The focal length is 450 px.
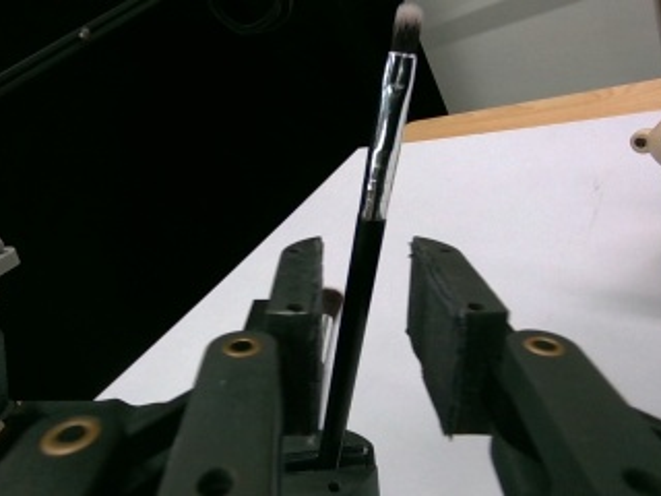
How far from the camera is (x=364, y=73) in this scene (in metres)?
1.52

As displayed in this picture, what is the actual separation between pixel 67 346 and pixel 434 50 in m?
1.51

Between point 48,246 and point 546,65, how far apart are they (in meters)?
1.53

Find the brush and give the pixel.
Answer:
(379, 176)

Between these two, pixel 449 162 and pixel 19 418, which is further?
pixel 449 162

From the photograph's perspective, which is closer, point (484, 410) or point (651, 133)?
point (484, 410)

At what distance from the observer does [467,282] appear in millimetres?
87

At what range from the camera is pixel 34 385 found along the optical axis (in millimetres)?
1161

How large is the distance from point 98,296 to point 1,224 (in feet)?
0.93

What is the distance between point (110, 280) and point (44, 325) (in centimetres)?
19.1

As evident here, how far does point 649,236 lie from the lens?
265 mm

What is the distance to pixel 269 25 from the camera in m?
1.41

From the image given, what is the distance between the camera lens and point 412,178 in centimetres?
48.3

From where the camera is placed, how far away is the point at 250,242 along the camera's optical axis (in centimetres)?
144.6

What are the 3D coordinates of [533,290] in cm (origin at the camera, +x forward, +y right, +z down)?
(28.0, 12.7, 2.7)

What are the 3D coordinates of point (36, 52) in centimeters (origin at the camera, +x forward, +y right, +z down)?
(104.1, -69.0, -45.8)

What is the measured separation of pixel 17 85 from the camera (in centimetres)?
102.4

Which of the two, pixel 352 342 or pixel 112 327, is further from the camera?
pixel 112 327
